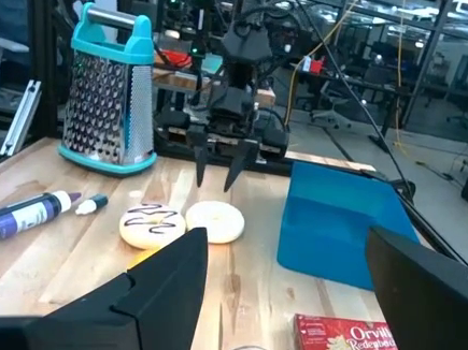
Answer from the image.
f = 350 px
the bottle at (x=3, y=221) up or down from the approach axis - Down
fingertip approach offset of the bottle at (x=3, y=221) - 9.7 in
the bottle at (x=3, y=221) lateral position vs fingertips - Left 11.6 in
